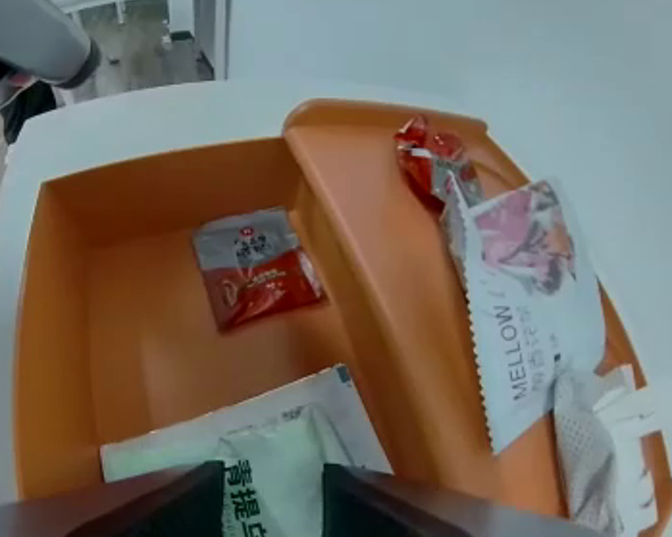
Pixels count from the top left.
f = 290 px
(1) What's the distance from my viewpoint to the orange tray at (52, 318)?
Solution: About 83 mm
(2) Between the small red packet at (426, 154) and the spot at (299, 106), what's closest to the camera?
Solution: The small red packet at (426, 154)
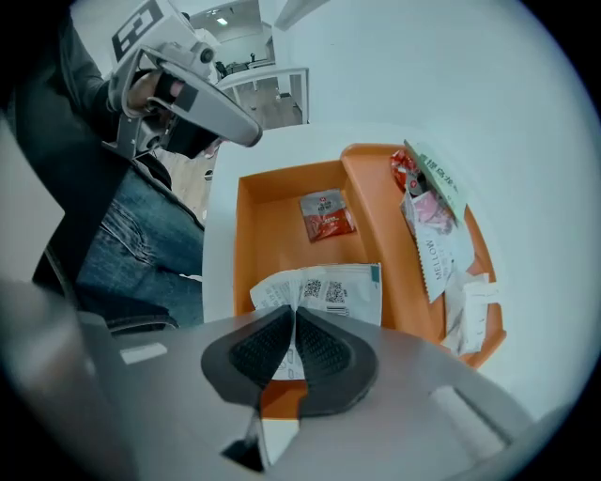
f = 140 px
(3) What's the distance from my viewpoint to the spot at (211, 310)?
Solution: About 157 mm
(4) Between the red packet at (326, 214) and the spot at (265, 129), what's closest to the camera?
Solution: The red packet at (326, 214)
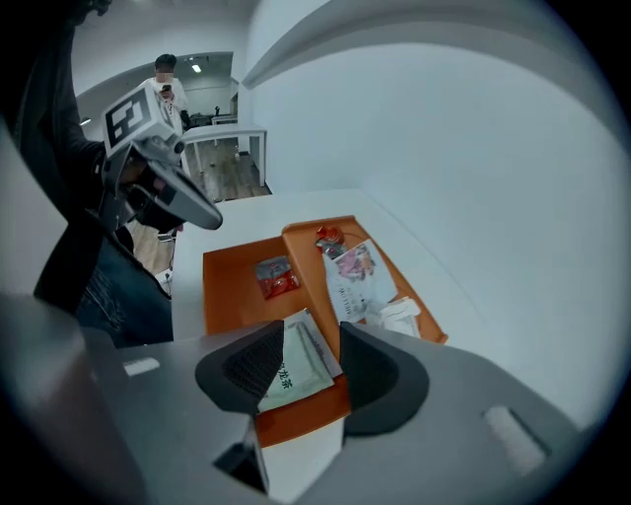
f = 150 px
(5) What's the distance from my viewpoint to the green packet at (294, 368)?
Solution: About 147 mm
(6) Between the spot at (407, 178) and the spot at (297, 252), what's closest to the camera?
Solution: The spot at (297, 252)
